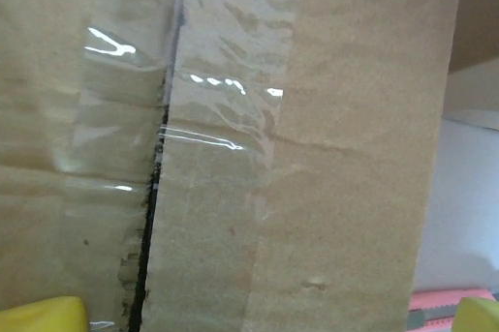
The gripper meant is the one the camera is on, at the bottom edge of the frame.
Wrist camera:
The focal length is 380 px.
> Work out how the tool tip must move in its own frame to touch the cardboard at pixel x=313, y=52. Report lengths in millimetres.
10 mm right, 59 mm up, 27 mm forward.
